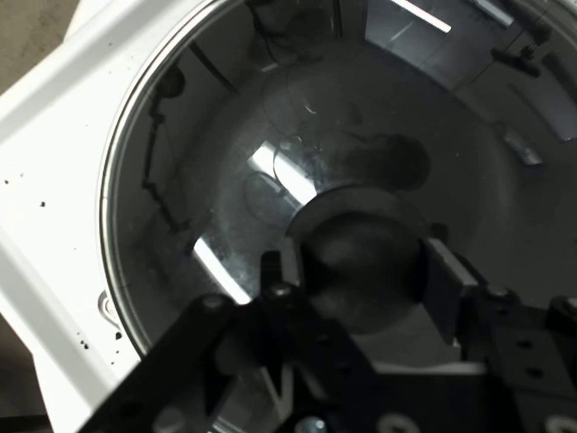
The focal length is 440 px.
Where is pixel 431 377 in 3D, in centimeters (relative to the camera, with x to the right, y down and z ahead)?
(3.1, 3.5, 9.6)

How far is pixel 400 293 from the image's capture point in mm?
160

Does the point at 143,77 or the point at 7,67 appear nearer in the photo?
the point at 143,77

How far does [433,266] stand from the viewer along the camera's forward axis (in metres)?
0.154

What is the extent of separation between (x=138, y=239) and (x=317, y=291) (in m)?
0.111

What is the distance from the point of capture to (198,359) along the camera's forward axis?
0.314 feet

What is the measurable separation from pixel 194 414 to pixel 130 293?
0.147 meters

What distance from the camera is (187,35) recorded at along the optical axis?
0.203 meters

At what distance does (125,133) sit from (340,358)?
0.166m

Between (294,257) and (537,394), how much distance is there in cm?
8.3

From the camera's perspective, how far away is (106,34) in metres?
0.290

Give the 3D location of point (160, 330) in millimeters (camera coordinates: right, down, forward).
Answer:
(-68, 60, 230)

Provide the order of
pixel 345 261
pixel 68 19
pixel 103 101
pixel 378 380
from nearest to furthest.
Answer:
pixel 378 380
pixel 345 261
pixel 103 101
pixel 68 19

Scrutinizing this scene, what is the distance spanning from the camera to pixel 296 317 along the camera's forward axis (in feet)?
0.370

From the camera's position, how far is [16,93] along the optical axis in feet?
0.977

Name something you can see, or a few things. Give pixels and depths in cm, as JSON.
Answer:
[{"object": "dark knob", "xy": [363, 303], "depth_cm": 16.0}]

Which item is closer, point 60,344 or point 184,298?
point 184,298

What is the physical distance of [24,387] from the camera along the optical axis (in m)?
1.237
